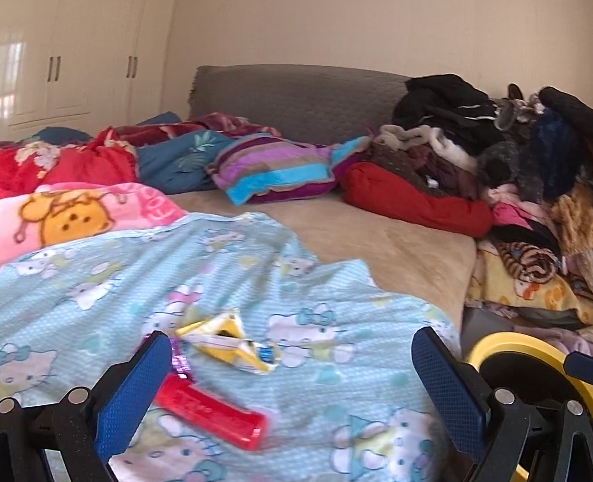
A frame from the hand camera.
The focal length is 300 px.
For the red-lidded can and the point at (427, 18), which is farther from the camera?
Red-lidded can not found

Give a pixel on a red tube, and its distance along the optical axis in cm.
(212, 412), 19.3 cm

Tell me which of the point at (170, 91) and the point at (283, 235) is more distant from the lens.
point at (170, 91)

